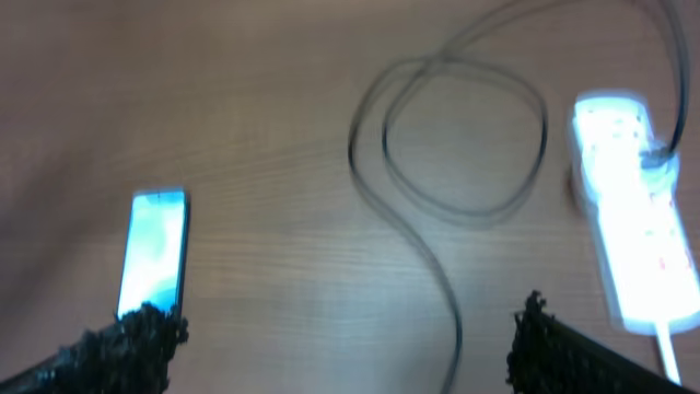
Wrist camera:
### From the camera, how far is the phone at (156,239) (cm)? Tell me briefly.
Somewhere near 41.2 cm.

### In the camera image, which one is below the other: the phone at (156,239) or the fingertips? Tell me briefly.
In the camera image, the fingertips are below the phone at (156,239).

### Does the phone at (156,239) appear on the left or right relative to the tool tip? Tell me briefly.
Should be left.

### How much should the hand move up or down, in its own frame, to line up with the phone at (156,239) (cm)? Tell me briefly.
Go 14.6 cm down.

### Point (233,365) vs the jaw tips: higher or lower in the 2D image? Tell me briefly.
In the 2D image, point (233,365) appears lower than the jaw tips.

